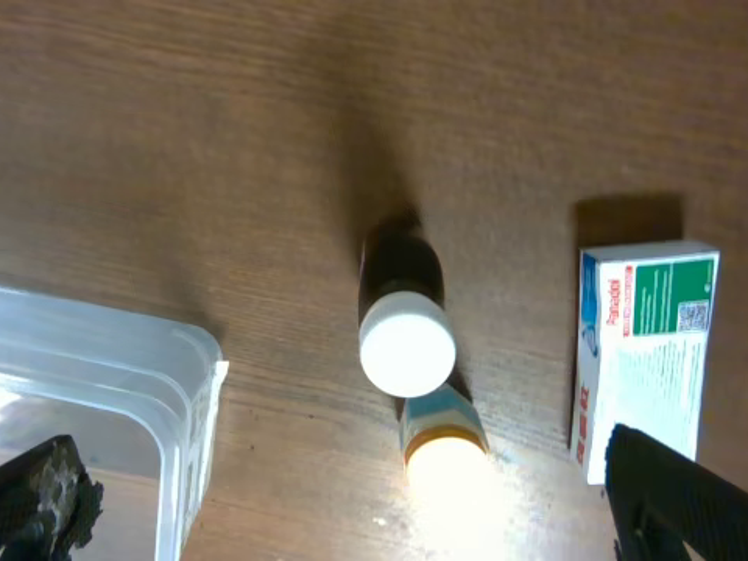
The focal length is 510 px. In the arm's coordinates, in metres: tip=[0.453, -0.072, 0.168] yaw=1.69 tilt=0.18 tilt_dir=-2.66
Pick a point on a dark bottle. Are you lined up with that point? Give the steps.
Dark bottle: at (407, 335)
Spot straight below the gripper: (347, 257)
Gap right in the image ≈ 0.021 m
Gap up in the image ≈ 0.001 m
Image right, in the arm's axes = (cos(yaw), sin(yaw)) = (cos(1.69), sin(1.69)) = (-0.119, 0.993)
Image up, in the arm's axes = (-sin(yaw), cos(yaw)) = (-0.993, -0.119)
Move = gap right · image right + gap up · image up = 0.021 · (-0.119, 0.993) + 0.001 · (-0.993, -0.119) = (-0.003, 0.021) m
Target = tip + move = (0.453, -0.072) + (-0.003, 0.021) = (0.450, -0.051) m
Length of the move = √((-0.003)² + 0.021²) = 0.021 m
Lined up (within 0.02 m)? 0.021 ≥ 0.02, so no
